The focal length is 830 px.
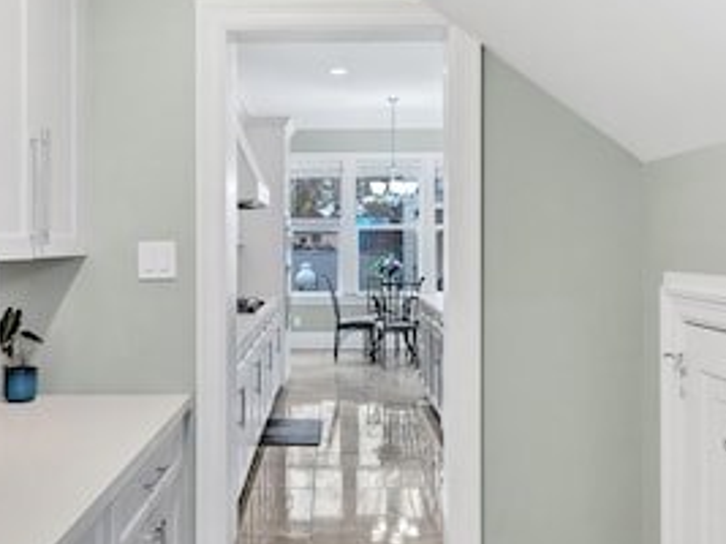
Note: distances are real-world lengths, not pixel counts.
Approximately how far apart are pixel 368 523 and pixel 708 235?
7.83ft

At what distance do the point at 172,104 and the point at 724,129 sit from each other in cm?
152

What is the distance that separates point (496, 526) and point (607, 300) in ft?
2.49

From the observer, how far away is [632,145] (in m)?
2.47

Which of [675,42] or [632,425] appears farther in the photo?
[632,425]

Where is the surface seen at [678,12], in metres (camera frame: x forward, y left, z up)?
(1.63, -0.60, 0.50)

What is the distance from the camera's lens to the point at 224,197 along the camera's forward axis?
255 cm

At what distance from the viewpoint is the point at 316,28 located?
2515mm

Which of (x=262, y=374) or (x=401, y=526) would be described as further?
(x=262, y=374)

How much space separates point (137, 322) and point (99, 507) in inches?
41.3

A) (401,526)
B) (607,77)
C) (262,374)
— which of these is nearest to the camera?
(607,77)

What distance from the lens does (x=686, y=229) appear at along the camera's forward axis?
2.23 metres

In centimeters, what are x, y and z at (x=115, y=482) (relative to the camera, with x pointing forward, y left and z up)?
(166, 50, -42)

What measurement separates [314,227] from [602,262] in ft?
24.3

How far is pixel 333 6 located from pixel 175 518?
1567 mm

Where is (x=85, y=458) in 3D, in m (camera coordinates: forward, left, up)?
(1.80, 0.61, -0.40)

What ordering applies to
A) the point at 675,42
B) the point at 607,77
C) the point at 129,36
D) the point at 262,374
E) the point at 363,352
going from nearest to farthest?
the point at 675,42 < the point at 607,77 < the point at 129,36 < the point at 262,374 < the point at 363,352

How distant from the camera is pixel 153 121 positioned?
2503mm

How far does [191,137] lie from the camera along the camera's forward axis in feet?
8.22

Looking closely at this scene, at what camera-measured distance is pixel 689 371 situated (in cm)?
226

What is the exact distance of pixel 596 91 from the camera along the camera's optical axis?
2.23 metres

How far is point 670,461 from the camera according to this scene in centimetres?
236
